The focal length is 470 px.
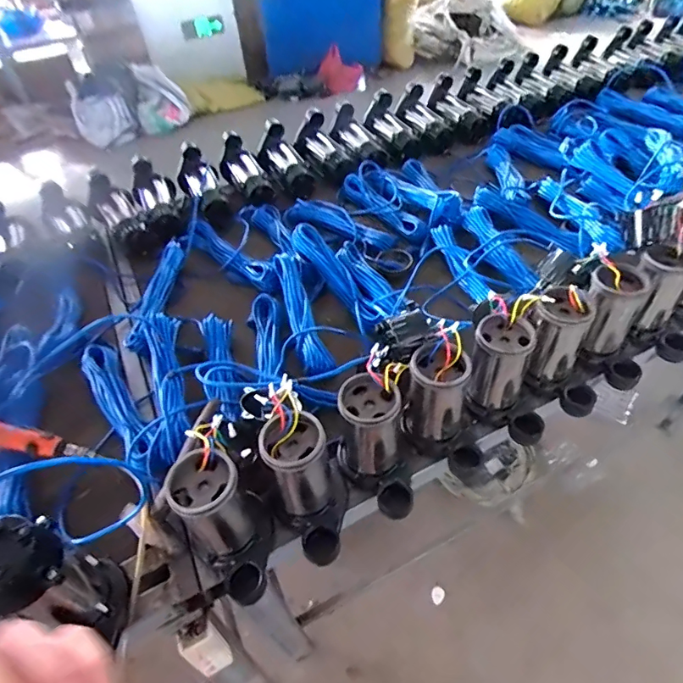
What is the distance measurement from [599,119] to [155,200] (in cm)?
144.7

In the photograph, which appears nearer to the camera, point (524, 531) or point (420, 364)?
point (420, 364)

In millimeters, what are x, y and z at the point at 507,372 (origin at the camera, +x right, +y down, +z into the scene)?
(278, 52, 794)

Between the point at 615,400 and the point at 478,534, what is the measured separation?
781 mm

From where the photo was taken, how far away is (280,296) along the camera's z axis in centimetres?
104.6

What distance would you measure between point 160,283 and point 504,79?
1.545 metres

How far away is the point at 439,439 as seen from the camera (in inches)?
31.65

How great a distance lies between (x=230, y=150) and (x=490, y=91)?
104.4 centimetres

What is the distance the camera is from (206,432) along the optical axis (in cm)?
69.3

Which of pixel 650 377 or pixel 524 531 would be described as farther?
pixel 650 377

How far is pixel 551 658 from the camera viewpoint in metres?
1.347

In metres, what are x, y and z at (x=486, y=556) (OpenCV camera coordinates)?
(0.456, 0.674, 1.486)

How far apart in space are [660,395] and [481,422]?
4.094 feet

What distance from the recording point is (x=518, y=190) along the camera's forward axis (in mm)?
1329

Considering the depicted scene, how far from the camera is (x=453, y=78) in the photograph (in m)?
1.741

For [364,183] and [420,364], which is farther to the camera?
[364,183]

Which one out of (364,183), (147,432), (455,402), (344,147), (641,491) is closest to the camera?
(455,402)

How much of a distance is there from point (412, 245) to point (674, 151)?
0.861 metres

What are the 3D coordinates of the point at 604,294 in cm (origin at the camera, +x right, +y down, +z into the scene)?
(47.1, -8.4, 84.7)

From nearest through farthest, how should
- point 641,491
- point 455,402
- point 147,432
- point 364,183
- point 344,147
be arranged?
point 455,402
point 147,432
point 364,183
point 344,147
point 641,491

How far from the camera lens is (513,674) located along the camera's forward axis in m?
1.338

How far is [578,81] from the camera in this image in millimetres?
1874

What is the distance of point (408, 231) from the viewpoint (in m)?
1.264
